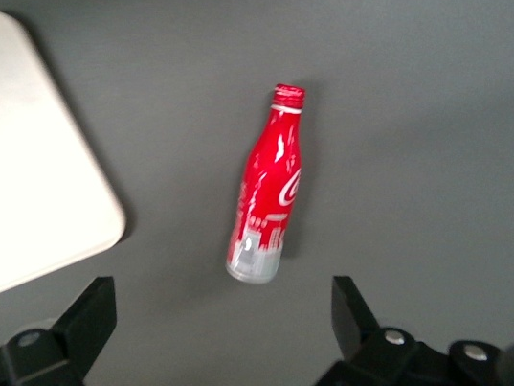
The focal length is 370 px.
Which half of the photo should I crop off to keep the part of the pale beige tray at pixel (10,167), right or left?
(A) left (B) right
(B)
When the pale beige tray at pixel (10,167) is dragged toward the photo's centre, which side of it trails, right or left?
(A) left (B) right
(A)
